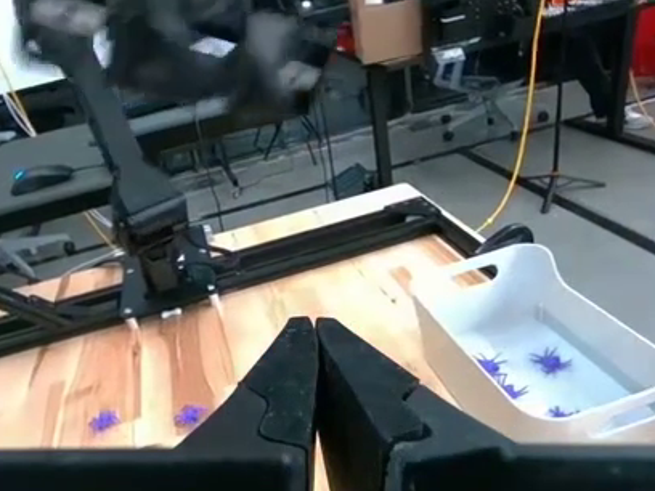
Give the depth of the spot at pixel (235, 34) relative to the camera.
Roughly 11.6in from the viewpoint.

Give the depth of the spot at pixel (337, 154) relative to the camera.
Roughly 136.9in from the viewpoint.

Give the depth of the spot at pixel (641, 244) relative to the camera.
Roughly 84.4in from the viewpoint.

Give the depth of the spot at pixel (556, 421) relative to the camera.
Roughly 13.1in from the viewpoint.

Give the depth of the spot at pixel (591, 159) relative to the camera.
Roughly 115.4in from the viewpoint.

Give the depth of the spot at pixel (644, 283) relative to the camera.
Roughly 76.0in from the viewpoint.

